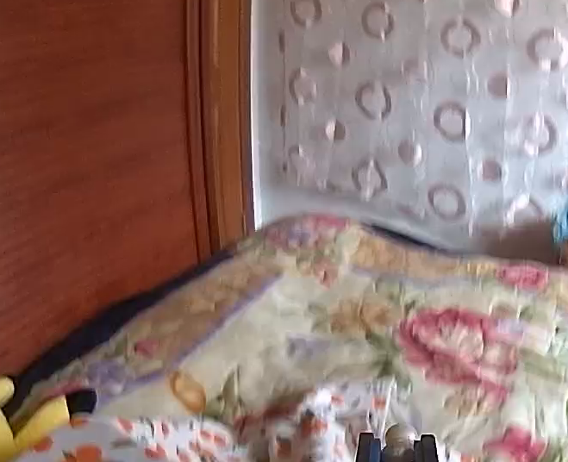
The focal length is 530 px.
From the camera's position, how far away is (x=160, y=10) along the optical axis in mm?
1106

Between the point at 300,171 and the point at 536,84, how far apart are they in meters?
1.055

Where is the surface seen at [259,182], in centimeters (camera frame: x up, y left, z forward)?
(22.5, 11.8, 245.1)

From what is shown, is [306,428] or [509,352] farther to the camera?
[509,352]

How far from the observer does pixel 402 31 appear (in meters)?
1.876

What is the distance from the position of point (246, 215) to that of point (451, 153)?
0.974 m

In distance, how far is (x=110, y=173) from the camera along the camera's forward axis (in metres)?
1.095

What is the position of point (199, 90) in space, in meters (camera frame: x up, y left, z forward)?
(0.344, 0.213, 1.259)

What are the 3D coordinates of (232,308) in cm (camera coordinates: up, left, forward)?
(-15.5, 10.8, 108.3)

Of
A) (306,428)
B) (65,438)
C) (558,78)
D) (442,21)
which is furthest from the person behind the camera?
(442,21)

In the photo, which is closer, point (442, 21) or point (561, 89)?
point (561, 89)

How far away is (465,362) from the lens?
931 mm

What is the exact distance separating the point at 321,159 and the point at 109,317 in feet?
4.497

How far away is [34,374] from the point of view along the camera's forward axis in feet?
2.969

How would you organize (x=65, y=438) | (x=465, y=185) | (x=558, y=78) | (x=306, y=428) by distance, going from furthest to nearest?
(x=465, y=185), (x=558, y=78), (x=306, y=428), (x=65, y=438)

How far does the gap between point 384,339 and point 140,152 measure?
2.186ft

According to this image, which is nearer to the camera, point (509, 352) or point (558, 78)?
point (509, 352)

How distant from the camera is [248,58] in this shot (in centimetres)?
224.0

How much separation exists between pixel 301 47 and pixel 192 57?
1.002 metres

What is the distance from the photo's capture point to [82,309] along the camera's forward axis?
1.071m

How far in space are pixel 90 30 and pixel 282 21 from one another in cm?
129.8

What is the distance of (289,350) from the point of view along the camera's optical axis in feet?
3.296

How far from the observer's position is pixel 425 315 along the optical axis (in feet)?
3.613
